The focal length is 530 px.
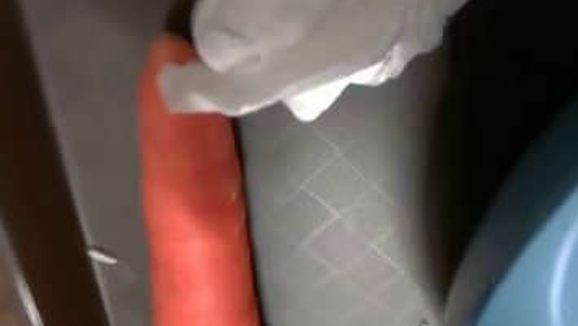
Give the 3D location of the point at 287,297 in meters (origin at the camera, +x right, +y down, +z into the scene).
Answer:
(0.000, 0.038, 0.147)

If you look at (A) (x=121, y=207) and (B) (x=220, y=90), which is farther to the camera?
(A) (x=121, y=207)

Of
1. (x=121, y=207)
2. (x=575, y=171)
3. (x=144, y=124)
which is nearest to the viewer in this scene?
(x=575, y=171)

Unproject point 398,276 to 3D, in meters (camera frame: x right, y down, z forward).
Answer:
(0.030, 0.031, 0.141)

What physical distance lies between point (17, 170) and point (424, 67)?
94mm

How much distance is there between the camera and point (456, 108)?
119 mm

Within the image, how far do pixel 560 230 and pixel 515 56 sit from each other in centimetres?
4.8

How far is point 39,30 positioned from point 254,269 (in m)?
0.074

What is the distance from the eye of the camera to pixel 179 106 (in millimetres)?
100

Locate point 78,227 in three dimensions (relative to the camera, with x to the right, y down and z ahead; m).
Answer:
(-0.053, 0.017, 0.138)

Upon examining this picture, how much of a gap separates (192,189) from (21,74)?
4.5 cm

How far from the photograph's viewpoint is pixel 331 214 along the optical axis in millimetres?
133

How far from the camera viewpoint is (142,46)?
0.386 feet

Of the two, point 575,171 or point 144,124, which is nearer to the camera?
point 575,171

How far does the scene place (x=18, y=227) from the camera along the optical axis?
0.430 feet

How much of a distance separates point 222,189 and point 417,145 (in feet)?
0.152

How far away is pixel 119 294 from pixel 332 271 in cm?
5.9

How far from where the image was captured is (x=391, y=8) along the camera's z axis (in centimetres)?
8.5

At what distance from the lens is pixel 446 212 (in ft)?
0.429

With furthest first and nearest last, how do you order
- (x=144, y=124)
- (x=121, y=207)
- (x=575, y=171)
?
(x=121, y=207) > (x=144, y=124) > (x=575, y=171)

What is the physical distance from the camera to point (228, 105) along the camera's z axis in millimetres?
95

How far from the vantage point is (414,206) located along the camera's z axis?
5.14 inches

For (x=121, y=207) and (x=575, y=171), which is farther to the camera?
(x=121, y=207)
